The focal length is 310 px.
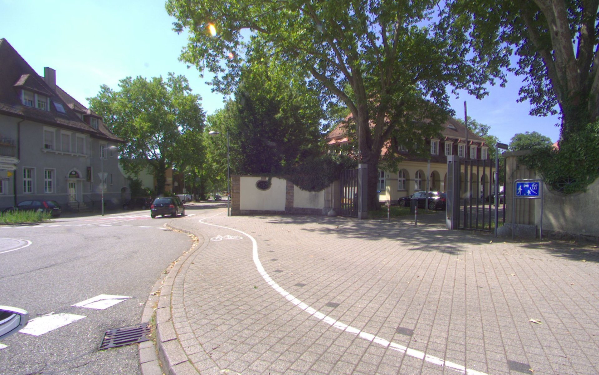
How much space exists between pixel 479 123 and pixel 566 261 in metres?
47.2

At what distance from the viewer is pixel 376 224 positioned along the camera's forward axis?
14.9 m

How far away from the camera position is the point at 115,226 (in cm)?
1553

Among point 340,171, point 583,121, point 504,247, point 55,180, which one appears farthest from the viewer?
point 55,180

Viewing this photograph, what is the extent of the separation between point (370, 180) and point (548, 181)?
37.5 ft

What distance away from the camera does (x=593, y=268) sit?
19.3ft

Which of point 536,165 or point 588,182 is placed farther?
point 536,165

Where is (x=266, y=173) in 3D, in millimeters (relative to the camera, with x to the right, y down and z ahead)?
(-2601, -1475, 23595)

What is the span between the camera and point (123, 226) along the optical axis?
15.6 m

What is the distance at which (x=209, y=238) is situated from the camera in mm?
10209

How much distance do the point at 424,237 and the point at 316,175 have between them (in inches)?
393

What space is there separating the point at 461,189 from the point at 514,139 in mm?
47645

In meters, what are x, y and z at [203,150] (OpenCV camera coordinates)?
(-14.77, -6.24, 47.03)

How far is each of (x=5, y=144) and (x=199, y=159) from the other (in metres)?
21.5

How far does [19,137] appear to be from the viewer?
2618 centimetres

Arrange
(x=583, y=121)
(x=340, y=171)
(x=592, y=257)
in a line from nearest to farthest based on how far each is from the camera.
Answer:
(x=592, y=257)
(x=583, y=121)
(x=340, y=171)

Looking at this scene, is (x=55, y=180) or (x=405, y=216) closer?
(x=405, y=216)

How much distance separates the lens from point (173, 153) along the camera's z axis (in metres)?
45.5

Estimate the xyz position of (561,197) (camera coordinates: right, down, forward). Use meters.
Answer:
(8.20, 0.11, 9.60)

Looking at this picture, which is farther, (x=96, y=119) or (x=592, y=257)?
(x=96, y=119)

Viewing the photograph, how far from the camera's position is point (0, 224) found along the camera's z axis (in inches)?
691

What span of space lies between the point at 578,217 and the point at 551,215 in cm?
73

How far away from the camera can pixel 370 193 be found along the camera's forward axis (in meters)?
21.0
